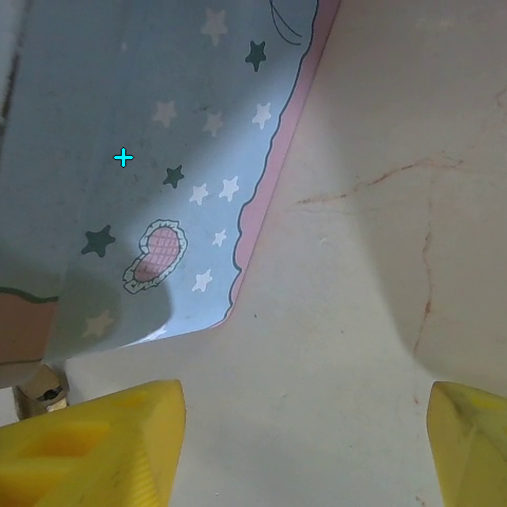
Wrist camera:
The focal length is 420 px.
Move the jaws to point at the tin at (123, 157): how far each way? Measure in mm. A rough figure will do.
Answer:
34 left; 54 up
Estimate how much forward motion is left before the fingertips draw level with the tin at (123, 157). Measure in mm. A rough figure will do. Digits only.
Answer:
7
